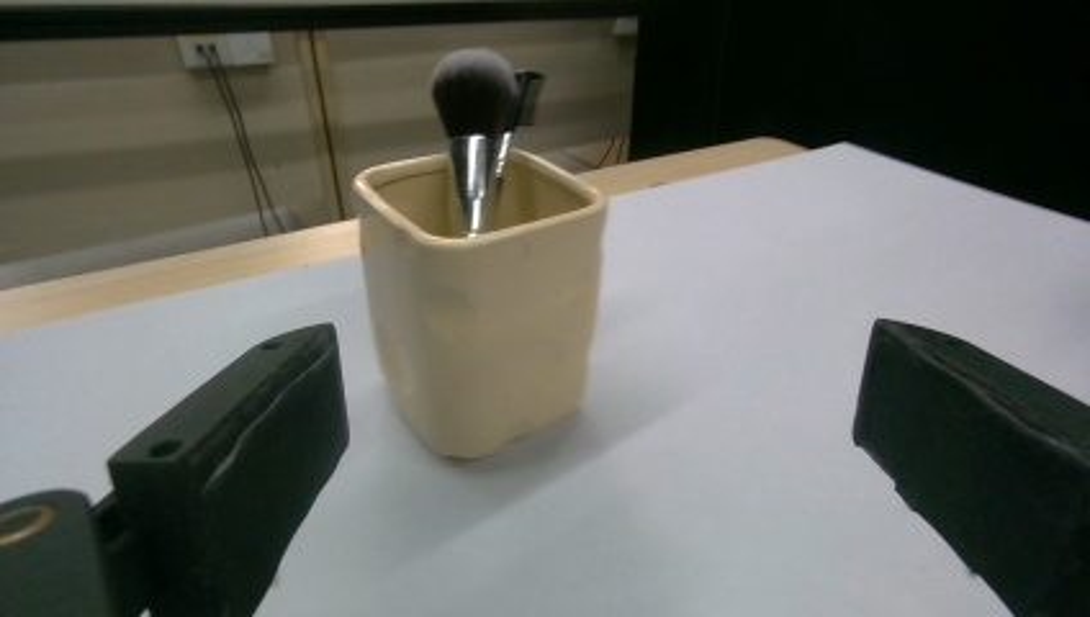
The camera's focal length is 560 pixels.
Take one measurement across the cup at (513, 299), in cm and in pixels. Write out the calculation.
Physical size: about 9.4 cm
Edges: (371, 315), (596, 291)
Apparent size = sqrt((596 - 371)^2 + (315 - 291)^2) = 226 px
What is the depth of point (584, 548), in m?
0.212
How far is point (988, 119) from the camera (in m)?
0.923
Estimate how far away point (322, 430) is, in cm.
8.5
